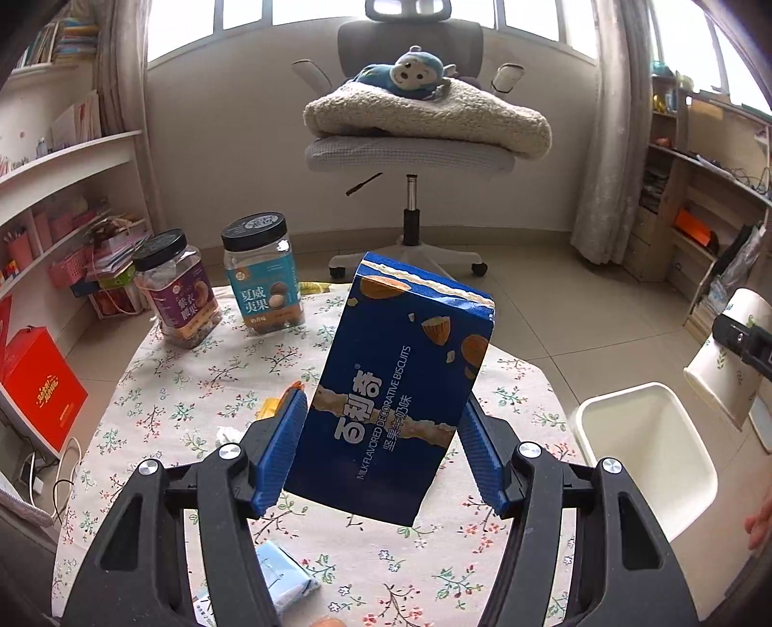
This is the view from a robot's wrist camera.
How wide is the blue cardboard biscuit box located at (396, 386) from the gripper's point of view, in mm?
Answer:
About 52mm across.
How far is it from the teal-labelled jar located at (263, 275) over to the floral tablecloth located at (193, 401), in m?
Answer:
That's roughly 0.190m.
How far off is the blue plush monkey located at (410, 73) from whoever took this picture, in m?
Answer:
It's 0.477m away.
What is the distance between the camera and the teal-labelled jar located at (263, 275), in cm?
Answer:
Maybe 36.8cm.
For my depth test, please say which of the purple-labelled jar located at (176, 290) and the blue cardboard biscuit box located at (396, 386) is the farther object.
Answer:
The purple-labelled jar is the more distant one.
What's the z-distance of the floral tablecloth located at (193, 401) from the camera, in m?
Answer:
The camera is 0.318m from the floral tablecloth located at (193, 401).
